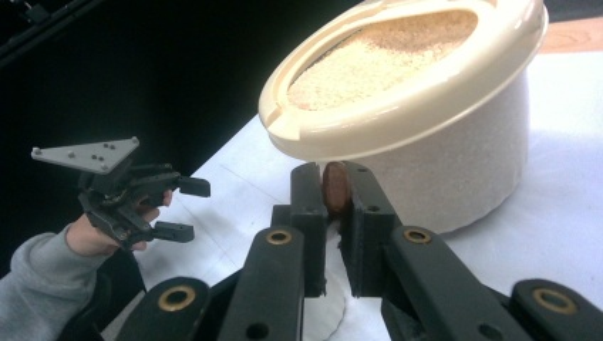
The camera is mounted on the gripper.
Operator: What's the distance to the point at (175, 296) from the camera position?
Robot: 58 mm
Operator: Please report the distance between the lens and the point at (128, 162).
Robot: 356 mm
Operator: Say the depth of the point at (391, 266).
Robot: 72 mm
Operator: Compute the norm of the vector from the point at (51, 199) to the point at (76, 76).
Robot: 412 mm
